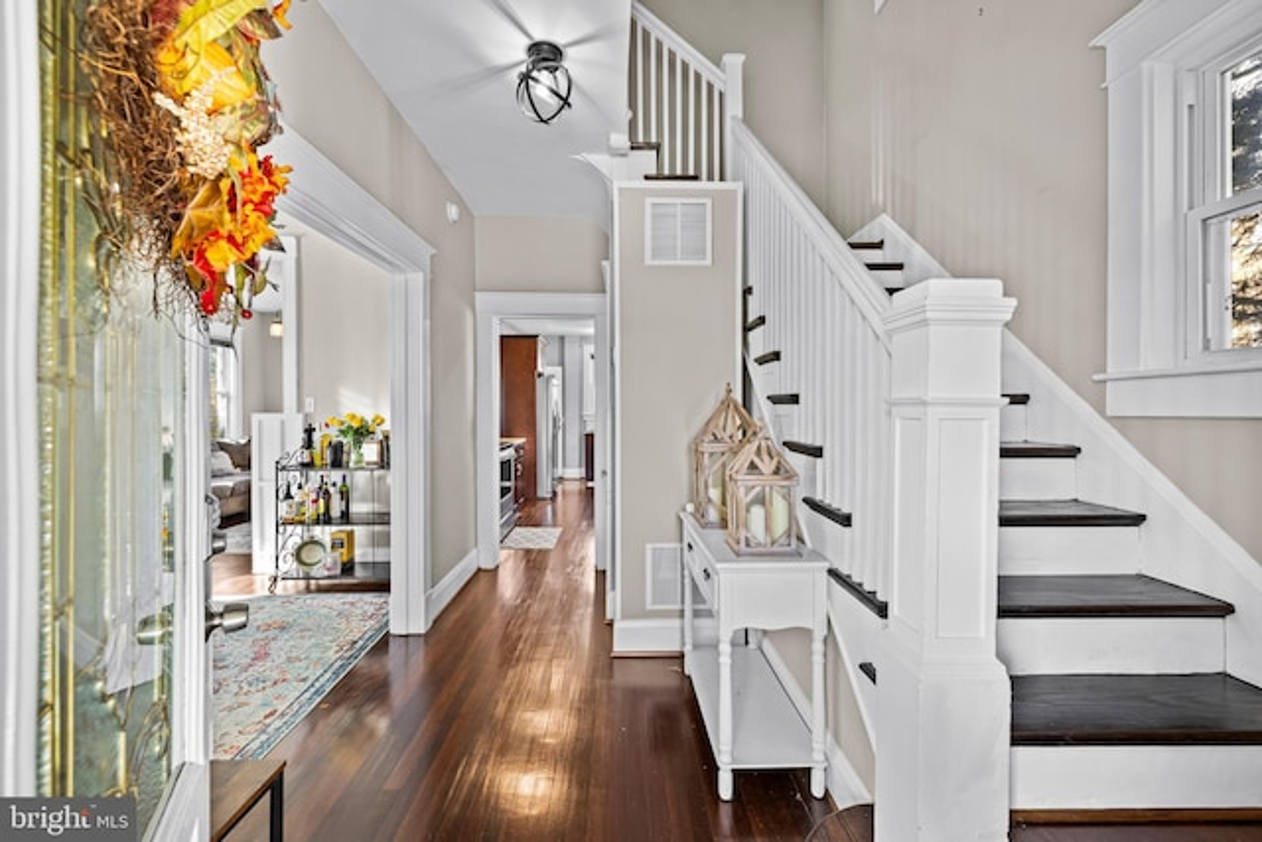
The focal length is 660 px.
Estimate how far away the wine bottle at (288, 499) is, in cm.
492.6
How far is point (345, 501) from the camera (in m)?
4.957
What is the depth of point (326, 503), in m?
4.932
